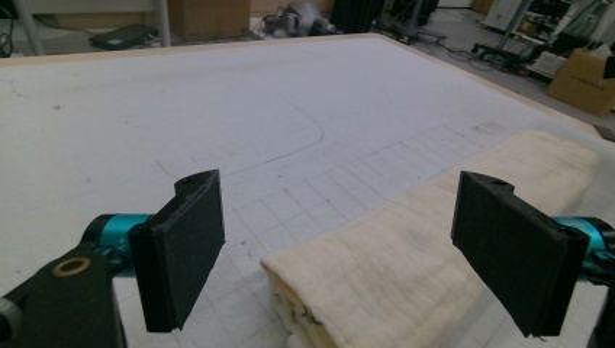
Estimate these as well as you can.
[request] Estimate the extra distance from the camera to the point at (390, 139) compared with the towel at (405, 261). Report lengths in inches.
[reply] Approximately 5.7 inches
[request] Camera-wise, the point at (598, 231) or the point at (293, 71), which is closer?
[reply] The point at (598, 231)
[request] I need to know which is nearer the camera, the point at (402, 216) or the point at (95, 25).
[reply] The point at (402, 216)
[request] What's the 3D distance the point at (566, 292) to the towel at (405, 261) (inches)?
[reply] Approximately 3.9 inches
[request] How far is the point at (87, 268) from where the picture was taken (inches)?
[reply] Approximately 2.4 inches
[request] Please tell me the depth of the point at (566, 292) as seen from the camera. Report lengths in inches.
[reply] Approximately 2.4 inches
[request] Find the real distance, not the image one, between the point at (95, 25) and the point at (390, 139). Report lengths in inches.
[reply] Approximately 97.7 inches
